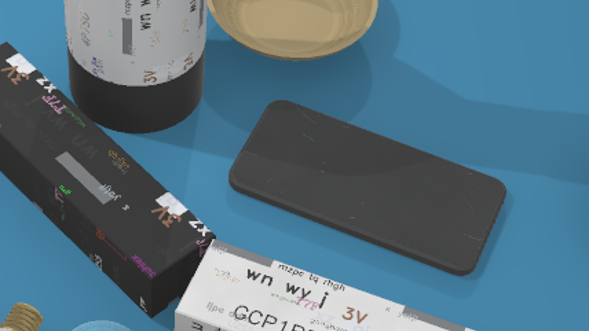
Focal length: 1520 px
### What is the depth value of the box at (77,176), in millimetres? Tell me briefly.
Its depth is about 791 mm.

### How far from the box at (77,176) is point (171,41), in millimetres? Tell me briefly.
That's roughly 87 mm.

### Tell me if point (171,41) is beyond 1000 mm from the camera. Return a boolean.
false

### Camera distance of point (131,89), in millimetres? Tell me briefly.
831 mm, roughly.

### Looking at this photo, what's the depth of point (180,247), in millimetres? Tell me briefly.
About 767 mm.

